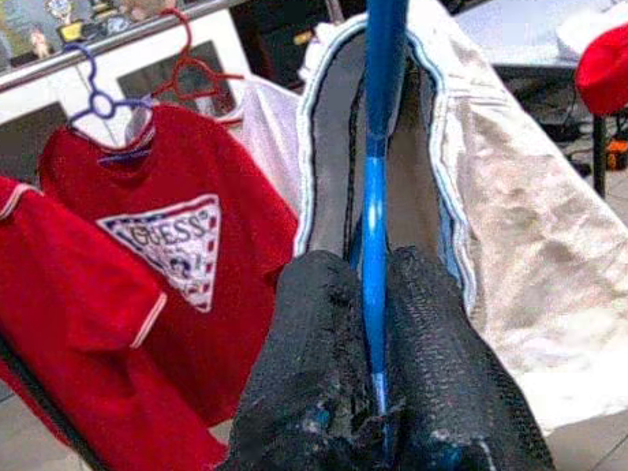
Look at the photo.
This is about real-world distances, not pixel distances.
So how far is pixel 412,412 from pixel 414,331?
1.3 centimetres
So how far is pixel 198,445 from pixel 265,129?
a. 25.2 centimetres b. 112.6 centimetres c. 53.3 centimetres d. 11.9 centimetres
c.
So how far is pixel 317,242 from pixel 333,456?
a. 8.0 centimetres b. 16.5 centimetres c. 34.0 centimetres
a.
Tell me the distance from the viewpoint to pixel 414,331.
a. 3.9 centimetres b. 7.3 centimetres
b.
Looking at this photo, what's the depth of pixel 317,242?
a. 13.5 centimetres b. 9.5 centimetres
a.
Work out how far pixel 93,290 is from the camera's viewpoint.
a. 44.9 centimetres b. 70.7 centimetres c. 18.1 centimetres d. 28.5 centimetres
b.
